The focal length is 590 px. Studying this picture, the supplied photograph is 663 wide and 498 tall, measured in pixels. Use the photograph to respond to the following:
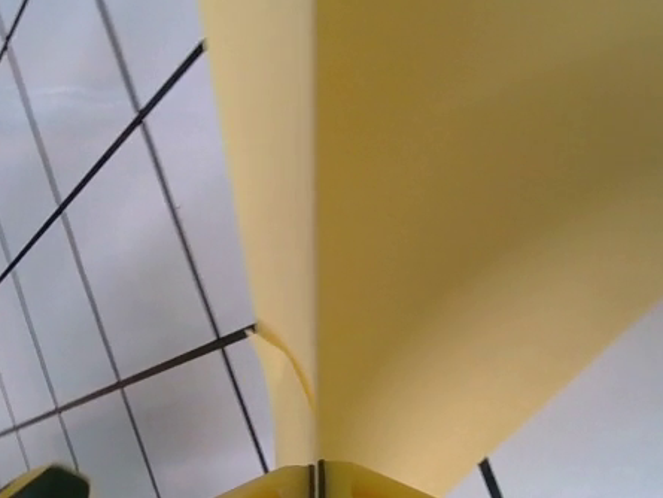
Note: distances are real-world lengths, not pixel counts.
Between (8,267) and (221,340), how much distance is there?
9.07 inches

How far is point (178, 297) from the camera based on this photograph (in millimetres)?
249

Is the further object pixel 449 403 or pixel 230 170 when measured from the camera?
pixel 230 170

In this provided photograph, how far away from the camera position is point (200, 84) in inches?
8.48

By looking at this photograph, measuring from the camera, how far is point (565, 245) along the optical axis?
0.135 meters

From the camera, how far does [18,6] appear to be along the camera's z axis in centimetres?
30.6

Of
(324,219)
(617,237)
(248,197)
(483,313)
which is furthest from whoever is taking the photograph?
(248,197)

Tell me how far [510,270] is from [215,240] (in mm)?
120

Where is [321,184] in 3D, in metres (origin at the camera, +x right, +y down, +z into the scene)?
(-0.003, -0.018, 0.169)

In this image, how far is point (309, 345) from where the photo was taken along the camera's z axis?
0.194 meters

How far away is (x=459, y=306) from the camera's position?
0.498 feet

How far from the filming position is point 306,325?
0.194 meters

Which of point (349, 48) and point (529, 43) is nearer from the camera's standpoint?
point (529, 43)

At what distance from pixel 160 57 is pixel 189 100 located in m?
0.025

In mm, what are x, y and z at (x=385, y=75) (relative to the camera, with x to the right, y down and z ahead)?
(14, -44, 153)

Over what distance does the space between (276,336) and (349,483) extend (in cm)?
13.3

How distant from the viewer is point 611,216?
0.421 feet

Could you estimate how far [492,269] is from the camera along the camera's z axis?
145 mm

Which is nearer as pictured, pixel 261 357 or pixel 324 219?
pixel 324 219

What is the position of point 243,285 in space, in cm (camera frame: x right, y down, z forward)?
(-3.3, 1.4, 21.8)

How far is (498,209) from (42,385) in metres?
0.347

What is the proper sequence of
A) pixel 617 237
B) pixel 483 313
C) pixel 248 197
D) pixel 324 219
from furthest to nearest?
pixel 248 197 > pixel 324 219 > pixel 483 313 > pixel 617 237

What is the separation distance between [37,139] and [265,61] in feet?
0.627
